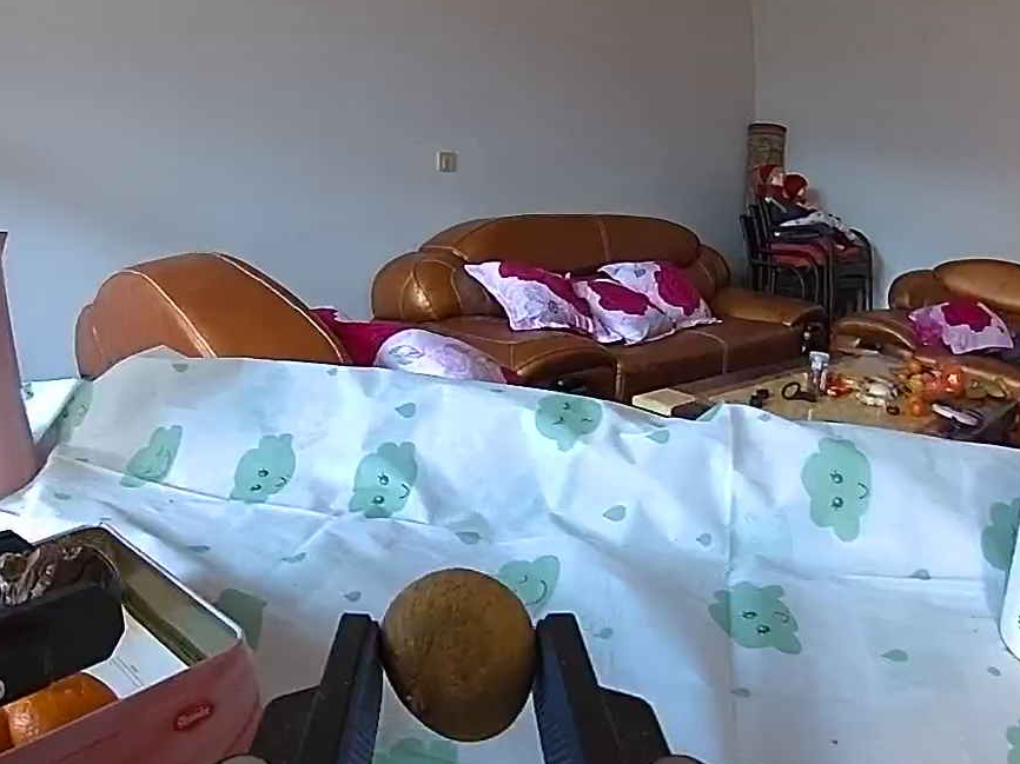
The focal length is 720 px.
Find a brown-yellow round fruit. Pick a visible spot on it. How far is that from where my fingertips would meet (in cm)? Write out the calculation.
Where the fingertips would meet: pixel (457, 648), depth ≈ 12.9 cm
Brown-yellow round fruit: pixel (457, 635), depth ≈ 11.3 cm
Forward = object depth - fingertip depth = 11.3 - 12.9 = -1.6 cm
Right of the fingertips ≈ 0.0 cm
Down from the fingertips ≈ -0.7 cm
Distance = √(forward² + right² + down²) = √((-1.6)² + 0.0² + (-0.7)²) = 1.7 cm
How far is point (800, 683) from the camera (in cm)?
27.5
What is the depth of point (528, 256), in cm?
298.9
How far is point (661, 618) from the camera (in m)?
0.321
